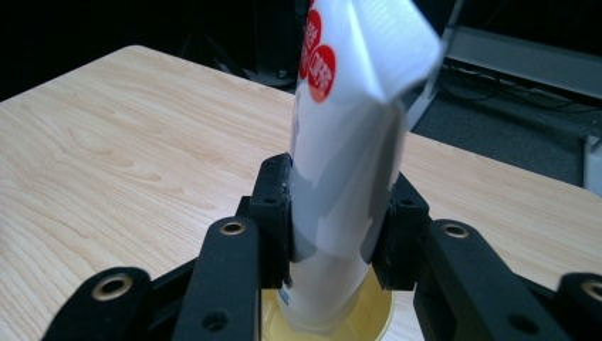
### How much farther from the viewer is the point at (124,107) than the white tube at (348,176)? (in centimeters)
~40.4 centimeters

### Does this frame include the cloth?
Nope

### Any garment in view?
Nope

### camera to the point at (392,222) distance pls
(in centimeters)
~7.8 centimeters

